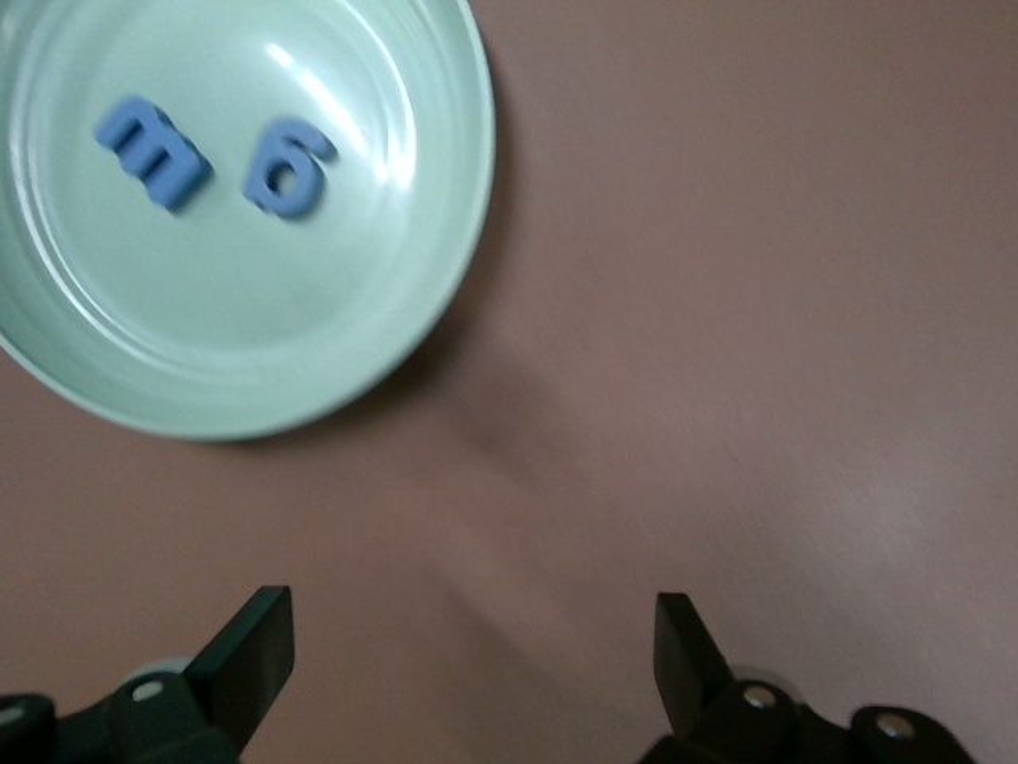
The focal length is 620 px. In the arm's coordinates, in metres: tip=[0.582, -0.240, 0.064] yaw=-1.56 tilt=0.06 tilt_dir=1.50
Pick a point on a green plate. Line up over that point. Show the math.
Green plate: at (239, 366)
Going straight down, the gripper lands at: (498, 537)
Error right in the picture ≈ -0.094 m
Error up in the picture ≈ 0.066 m
Picture right, in the arm's axes = (cos(yaw), sin(yaw)) = (cos(-1.56), sin(-1.56)) = (0.011, -1.000)
Picture up, in the arm's axes = (-sin(yaw), cos(yaw)) = (1.000, 0.011)
Move = error right · picture right + error up · picture up = -0.094 · (0.011, -1.000) + 0.066 · (1.000, 0.011) = (0.065, 0.095) m
Target = tip + move = (0.582, -0.240) + (0.065, 0.095) = (0.647, -0.145) m
Distance to move = √(0.065² + 0.095²) = 0.115 m
Already lined up (within 0.02 m)? 0.115 ≥ 0.02, so no
